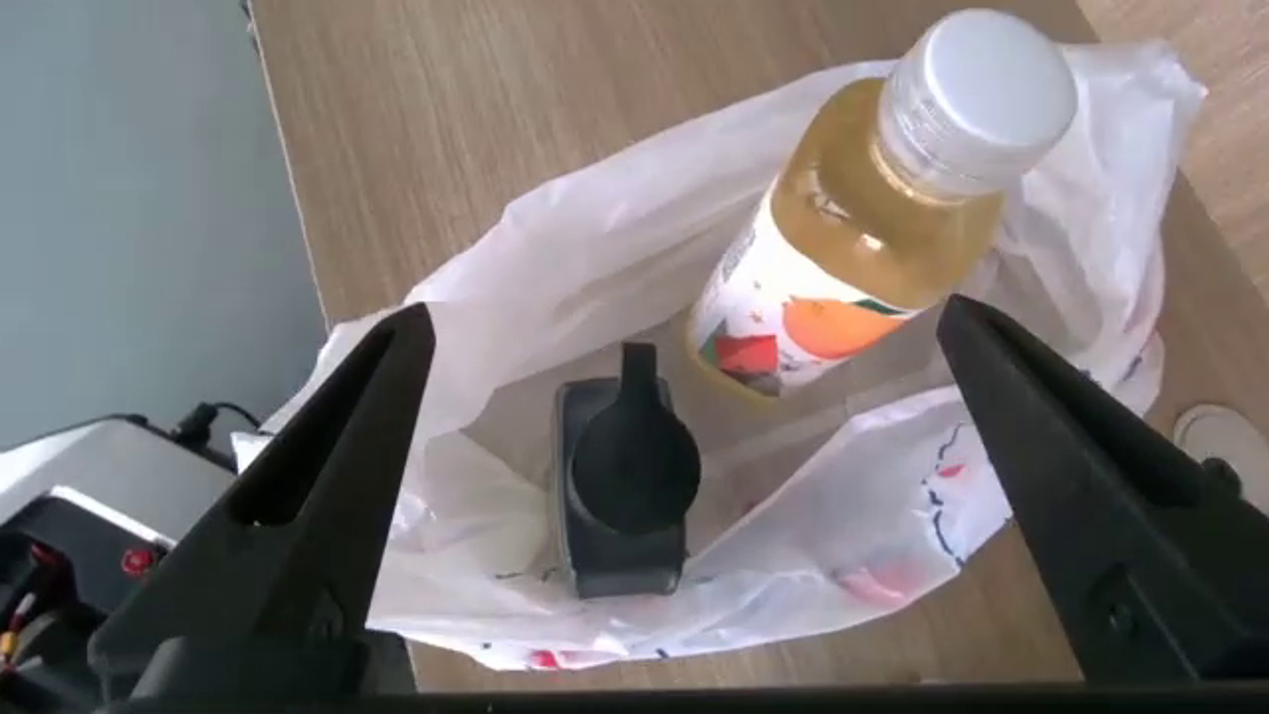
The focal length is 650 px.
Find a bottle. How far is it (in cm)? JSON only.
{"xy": [865, 238], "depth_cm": 17.6}
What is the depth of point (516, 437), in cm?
28.2
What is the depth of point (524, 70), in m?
0.33
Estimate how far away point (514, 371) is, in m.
0.28
